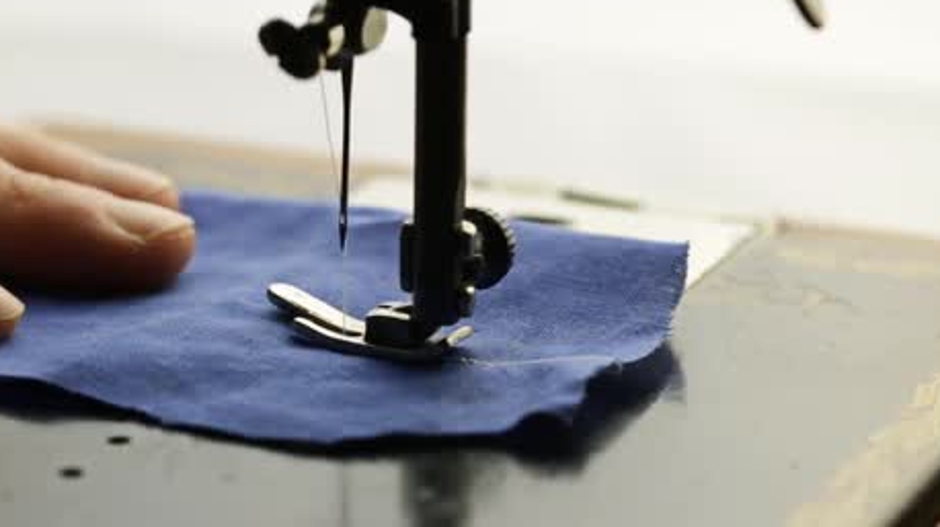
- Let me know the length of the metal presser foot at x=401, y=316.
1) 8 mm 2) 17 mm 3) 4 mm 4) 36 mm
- 4
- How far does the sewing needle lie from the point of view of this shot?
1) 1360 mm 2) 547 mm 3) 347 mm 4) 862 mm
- 2
